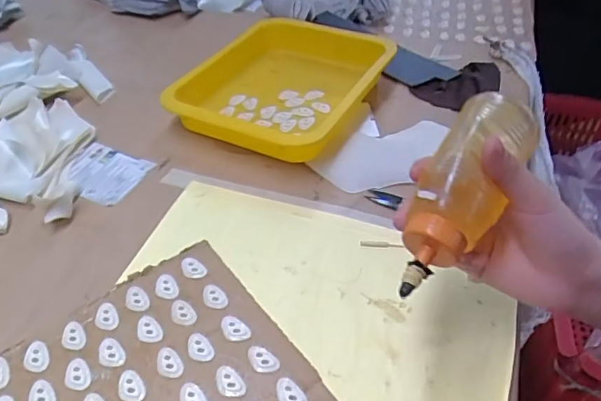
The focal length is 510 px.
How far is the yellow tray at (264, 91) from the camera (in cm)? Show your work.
Endpoints: (163, 91), (371, 89)
Actual size: about 24.5 cm
Size in the image = sqrt((371 - 163)^2 + (91 - 89)^2) = 208 px
Distance = focal length * actual size / size in the image = 510 * 24.5 / 208 = 60.1 cm
